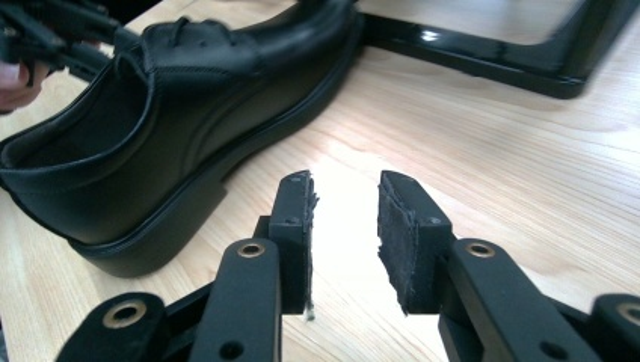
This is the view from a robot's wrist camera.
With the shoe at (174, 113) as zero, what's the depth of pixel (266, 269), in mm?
-115 millimeters
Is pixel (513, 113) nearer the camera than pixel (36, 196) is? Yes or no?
no
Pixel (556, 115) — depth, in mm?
206 millimeters
